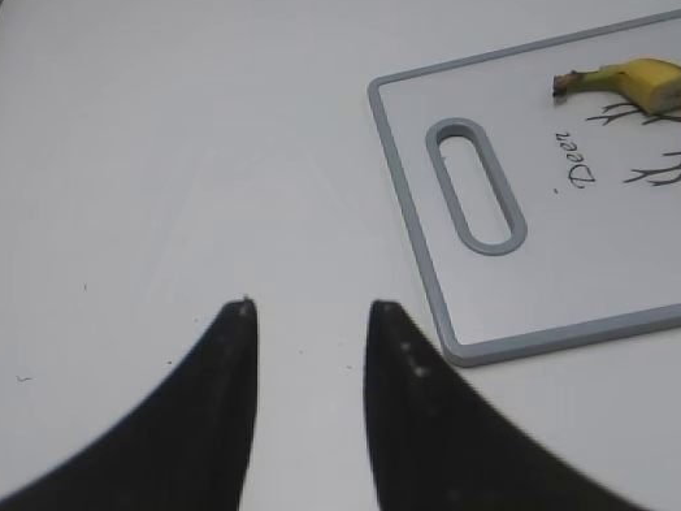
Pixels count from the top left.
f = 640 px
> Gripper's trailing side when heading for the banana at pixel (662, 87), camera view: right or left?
Left.
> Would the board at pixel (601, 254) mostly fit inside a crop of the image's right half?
Yes.
